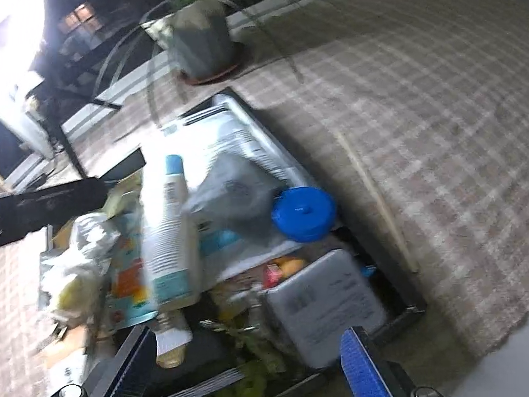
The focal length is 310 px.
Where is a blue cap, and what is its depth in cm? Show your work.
Pixel: (303, 214)
Endpoints: (272, 214), (336, 214)
Apparent size = 336 - 272 = 64 px
Physical size: about 5.1 cm
Depth = focal length * physical size / apparent size = 310 * 5.1 / 64 = 24.7 cm
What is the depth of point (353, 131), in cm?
35.1
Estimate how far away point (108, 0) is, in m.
0.478
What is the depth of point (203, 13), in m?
0.373
